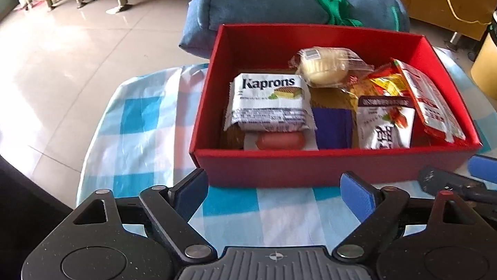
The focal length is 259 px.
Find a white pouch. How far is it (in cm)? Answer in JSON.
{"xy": [383, 124], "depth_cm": 24.0}
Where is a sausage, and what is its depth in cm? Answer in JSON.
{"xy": [281, 140], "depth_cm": 23.8}
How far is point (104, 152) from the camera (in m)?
0.267
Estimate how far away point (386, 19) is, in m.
0.385
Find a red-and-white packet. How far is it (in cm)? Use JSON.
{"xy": [428, 100], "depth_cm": 23.4}
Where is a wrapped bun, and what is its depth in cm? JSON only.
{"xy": [325, 67], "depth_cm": 28.4}
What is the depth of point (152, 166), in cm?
26.1
